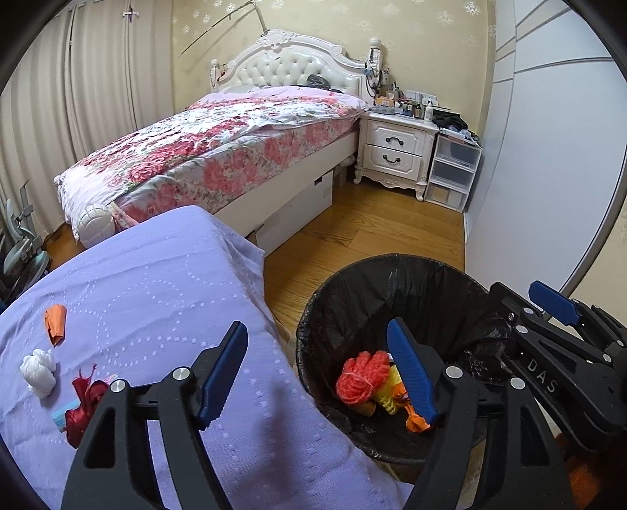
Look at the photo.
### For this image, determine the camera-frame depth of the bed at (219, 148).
Maybe 0.617 m.

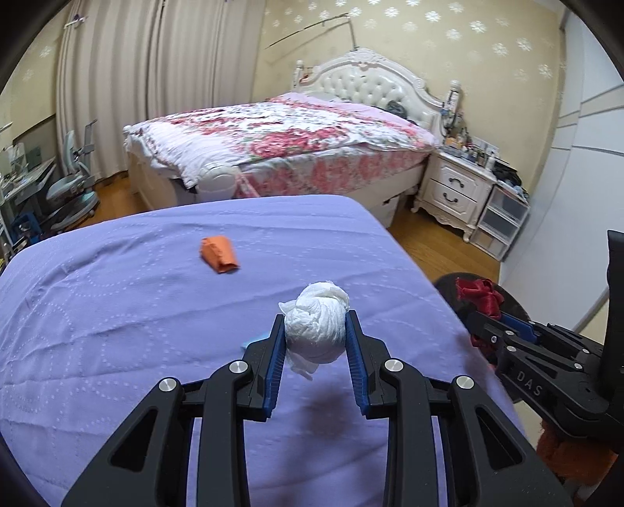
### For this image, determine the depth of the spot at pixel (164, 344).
Maybe 0.163 m.

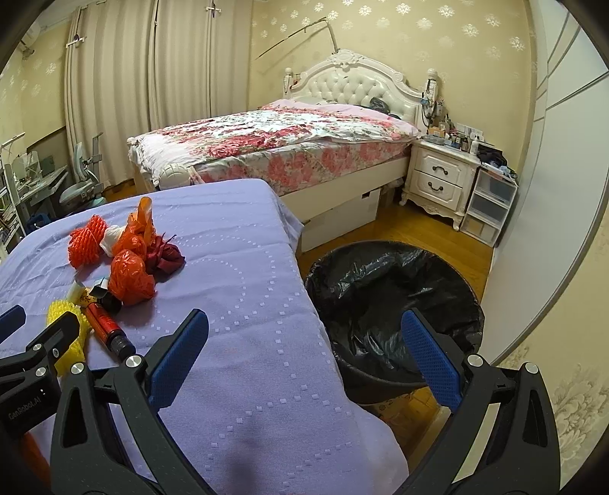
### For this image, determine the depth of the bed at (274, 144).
Maybe 0.788 m.

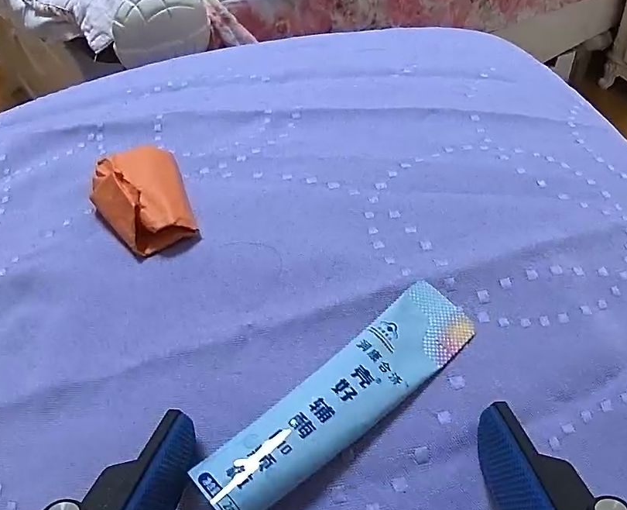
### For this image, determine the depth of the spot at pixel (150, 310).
Maybe 0.143 m.

